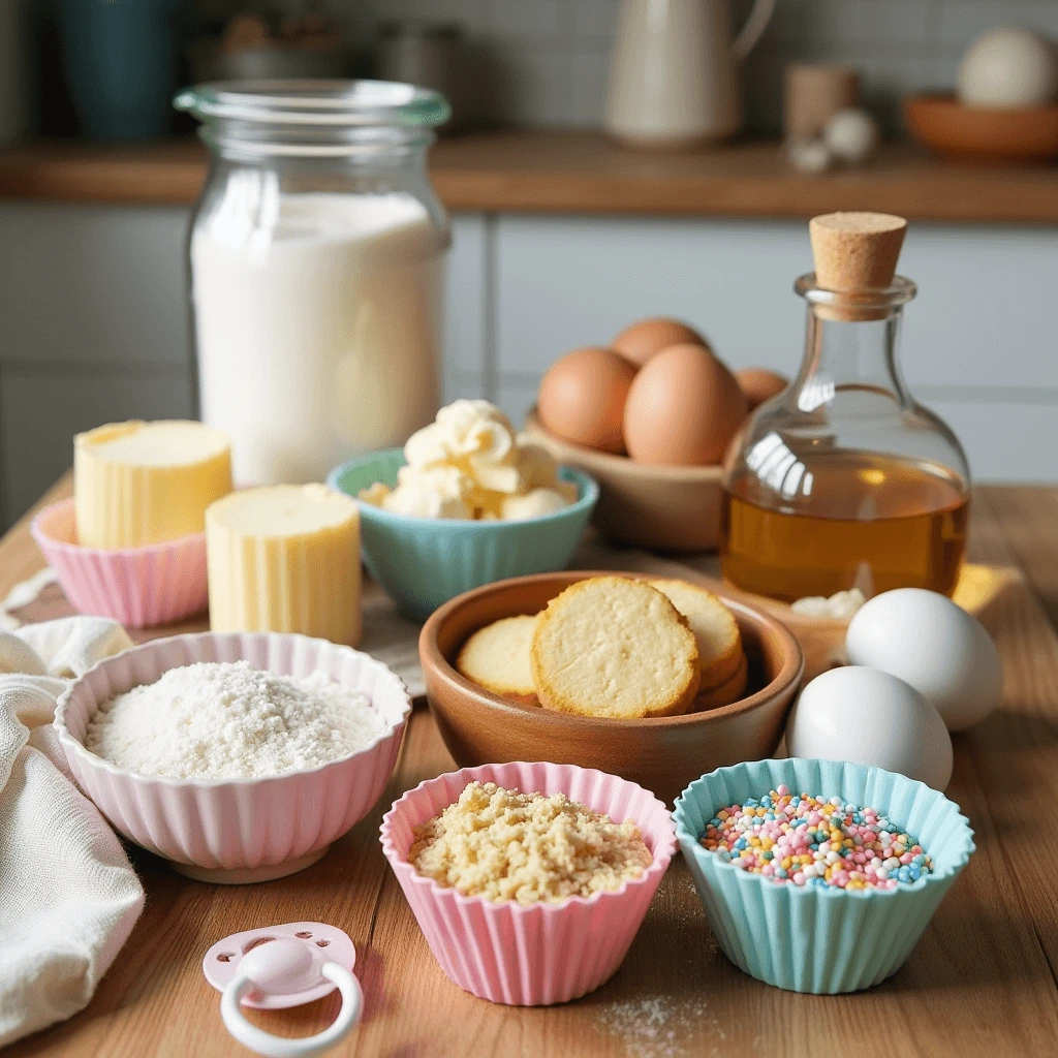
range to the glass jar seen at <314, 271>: 94.4cm
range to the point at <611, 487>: 96.9cm
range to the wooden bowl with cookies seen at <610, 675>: 72.3cm
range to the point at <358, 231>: 95.4cm
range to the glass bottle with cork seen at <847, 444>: 86.2cm
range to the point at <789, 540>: 86.1cm
